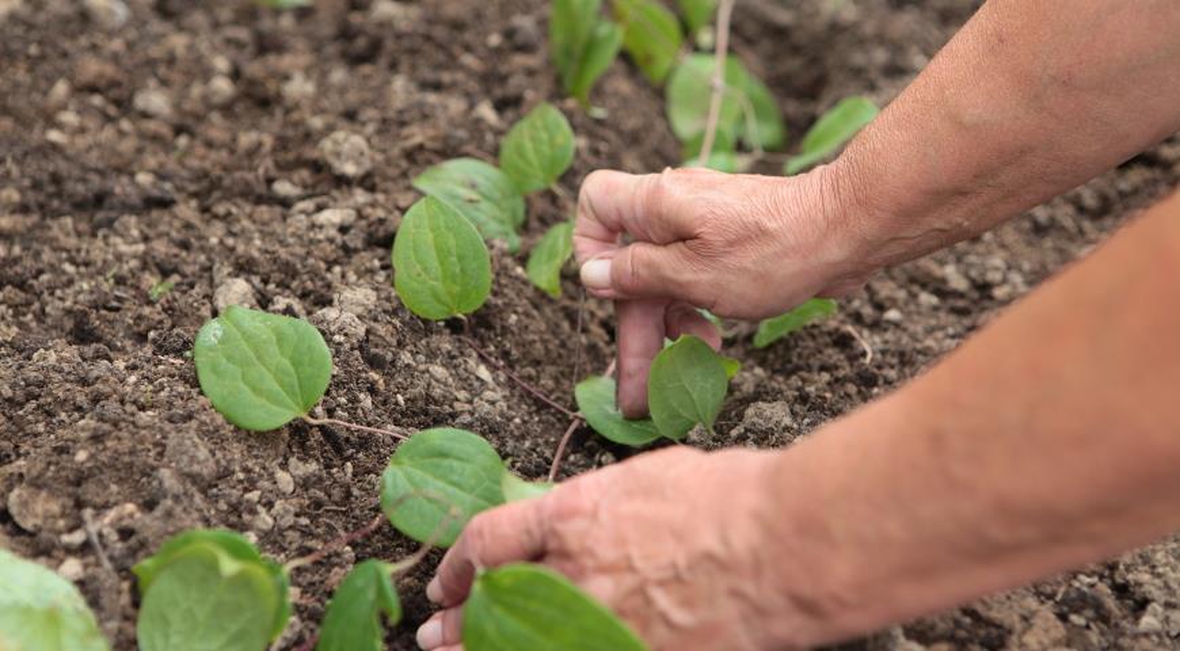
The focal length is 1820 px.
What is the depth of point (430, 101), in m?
0.939
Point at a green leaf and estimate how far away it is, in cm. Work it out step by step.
Position in the image: (227, 548)
Edge pixels: (158, 549), (289, 583)
Apparent size = √((289 - 158)² + (583 - 549)²) = 135 px
True size ≈ 4.8 cm
Distance from the camera = focal length · true size / apparent size = 1820 · 4.8 / 135 = 64.7 cm
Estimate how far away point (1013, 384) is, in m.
0.547
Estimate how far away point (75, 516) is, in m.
0.675
